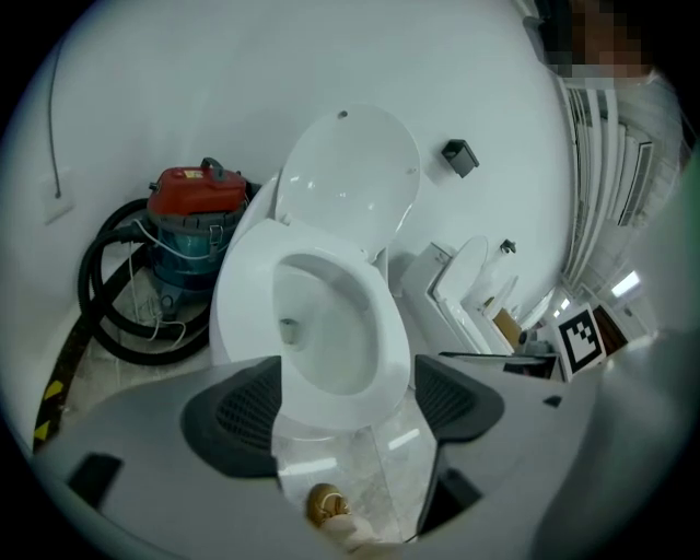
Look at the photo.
Between the spot at pixel [492, 287] and the red-topped vacuum cleaner at [198, 235], the one more in the foreground is the red-topped vacuum cleaner at [198, 235].
The spot at pixel [284, 327] appears at a camera distance of 0.505 metres.
The z-distance from the camera to the spot at pixel [445, 188] is 0.788 metres.
The spot at pixel [291, 275] lies at roughly 0.429 metres from the camera.
Between the spot at pixel [304, 168] and the spot at pixel [399, 426], the lens is nearest to the spot at pixel [304, 168].
The vector from the spot at pixel [488, 268] to the red-topped vacuum cleaner at [198, 235] has a length of 2.027 metres.
The photo places the spot at pixel [488, 268] at a depth of 1.338 metres.
In the real scene, the spot at pixel [304, 168] and the spot at pixel [492, 287] are separated by 2.206 metres, point to point.
